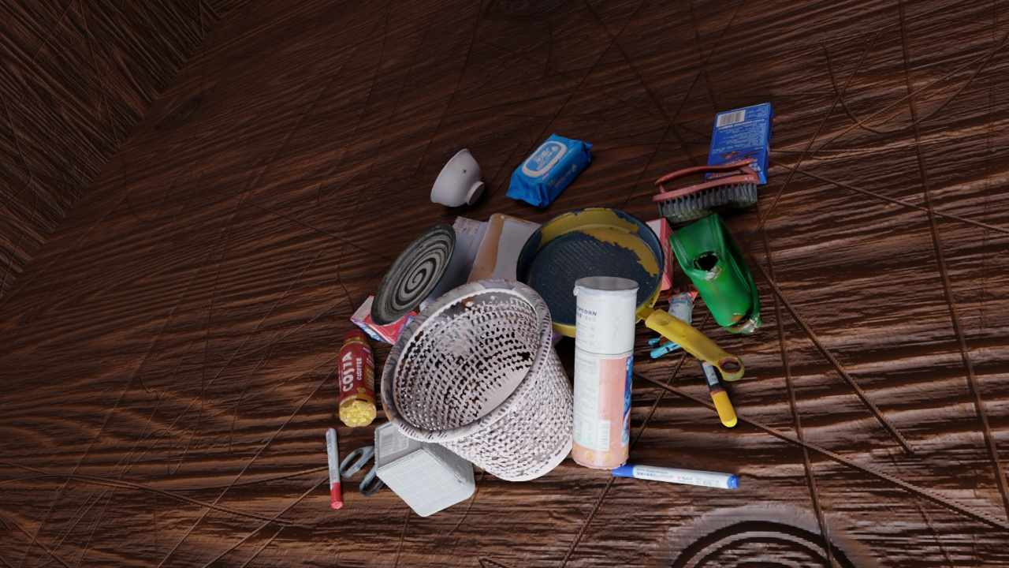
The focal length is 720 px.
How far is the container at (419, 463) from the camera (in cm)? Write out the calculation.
Edges: (374, 437), (474, 491)
Actual size across the line of sight ≈ 15.0 cm
Size in pixels = √((474 − 374)² + (491 − 437)²) = 114 px
Depth = focal length × actual size / size in pixels = 720 × 15.0 / 114 = 94.7 cm
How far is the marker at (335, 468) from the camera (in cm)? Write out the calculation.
Edges: (331, 427), (337, 509)
Actual size across the line of sight ≈ 12.4 cm
Size in pixels = √((337 − 331)² + (509 − 427)²) = 82 px
Depth = focal length × actual size / size in pixels = 720 × 12.4 / 82 = 108.9 cm
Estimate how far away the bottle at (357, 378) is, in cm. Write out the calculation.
Edges: (356, 329), (357, 427)
Actual size across the line of sight ≈ 15.8 cm
Size in pixels = √((357 − 356)² + (427 − 329)²) = 98 px
Depth = focal length × actual size / size in pixels = 720 × 15.8 / 98 = 116.1 cm
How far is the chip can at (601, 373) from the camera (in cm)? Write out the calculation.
Edges: (607, 277), (595, 469)
Actual size across the line of sight ≈ 22.3 cm
Size in pixels = √((607 − 595)² + (469 − 277)²) = 192 px
Depth = focal length × actual size / size in pixels = 720 × 22.3 / 192 = 83.6 cm
